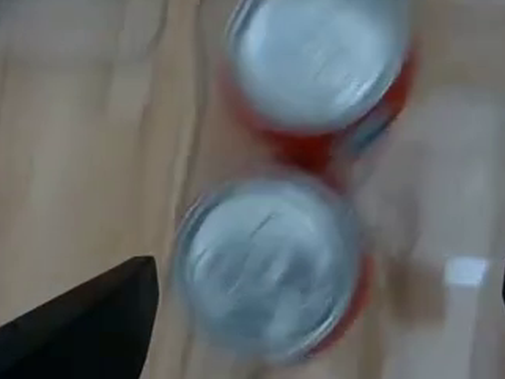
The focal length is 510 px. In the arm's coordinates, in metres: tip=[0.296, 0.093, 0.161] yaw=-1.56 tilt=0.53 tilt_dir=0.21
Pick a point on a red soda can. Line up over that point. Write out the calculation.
Red soda can: pixel (318, 76)
Going straight down, the gripper lands at: (333, 281)
Gap right in the picture ≈ -0.002 m
Gap up in the picture ≈ 0.061 m
Picture right, in the arm's axes = (cos(yaw), sin(yaw)) = (cos(-1.56), sin(-1.56)) = (0.011, -1.000)
Picture up, in the arm's axes = (-sin(yaw), cos(yaw)) = (1.000, 0.011)
Move = gap right × picture right + gap up × picture up = -0.002 × (0.011, -1.000) + 0.061 × (1.000, 0.011) = (0.061, 0.003) m
Target = tip + move = (0.296, 0.093) + (0.061, 0.003) = (0.357, 0.096) m
Distance to move = √(0.061² + 0.003²) = 0.061 m
Lined up to begin with (within 0.02 m)? 0.061 ≥ 0.02, so no
